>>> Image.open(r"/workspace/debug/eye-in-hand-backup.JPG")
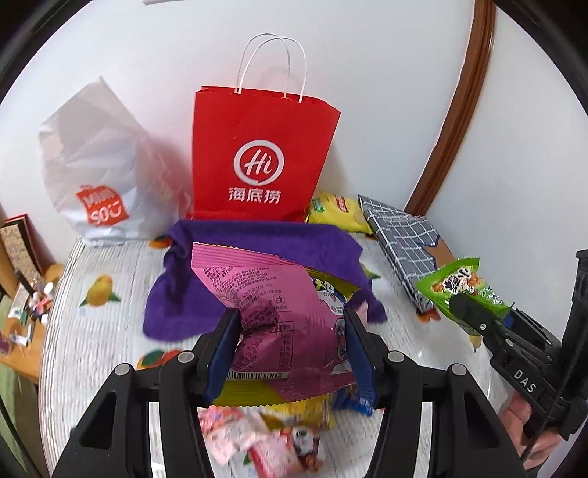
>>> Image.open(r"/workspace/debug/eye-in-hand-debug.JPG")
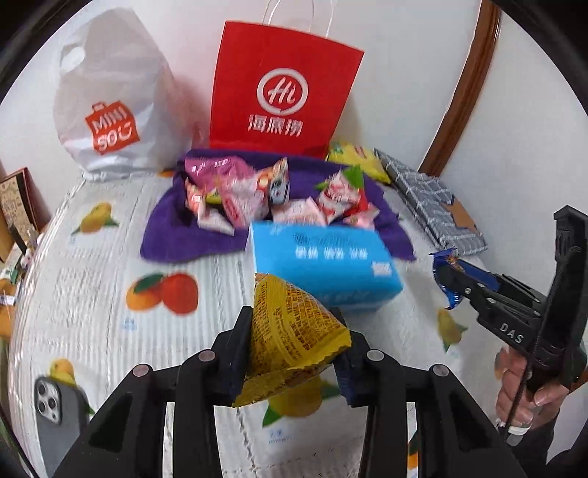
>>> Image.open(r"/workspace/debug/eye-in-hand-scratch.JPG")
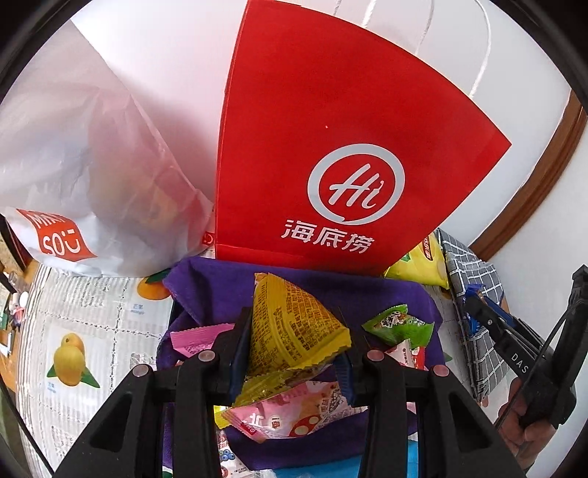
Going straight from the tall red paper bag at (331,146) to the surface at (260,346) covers 13.1 cm.
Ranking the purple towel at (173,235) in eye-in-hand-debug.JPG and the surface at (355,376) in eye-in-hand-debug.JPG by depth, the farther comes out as the purple towel at (173,235) in eye-in-hand-debug.JPG.
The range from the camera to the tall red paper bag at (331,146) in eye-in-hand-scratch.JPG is 14.2 cm.
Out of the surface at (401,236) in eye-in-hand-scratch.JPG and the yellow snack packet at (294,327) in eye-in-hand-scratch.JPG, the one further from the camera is the surface at (401,236) in eye-in-hand-scratch.JPG.
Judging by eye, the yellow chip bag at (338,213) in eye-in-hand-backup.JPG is 50.8 cm from the camera.
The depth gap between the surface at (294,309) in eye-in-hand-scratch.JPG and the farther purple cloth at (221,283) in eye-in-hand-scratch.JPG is 14.9 cm.
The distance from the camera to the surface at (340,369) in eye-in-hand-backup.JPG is 10.7 cm.
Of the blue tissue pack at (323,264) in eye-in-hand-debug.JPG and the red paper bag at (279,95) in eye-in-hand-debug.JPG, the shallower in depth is the blue tissue pack.
